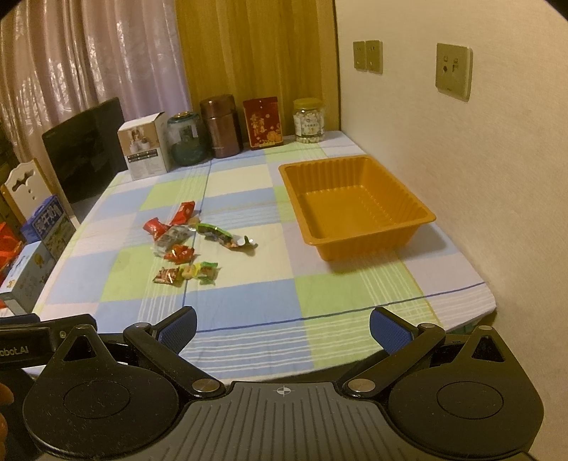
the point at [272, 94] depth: 77.4 cm.
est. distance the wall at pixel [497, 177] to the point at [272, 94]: 72.5 cm.
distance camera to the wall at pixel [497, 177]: 27.4 cm.
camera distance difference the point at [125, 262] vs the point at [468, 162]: 12.9 cm.
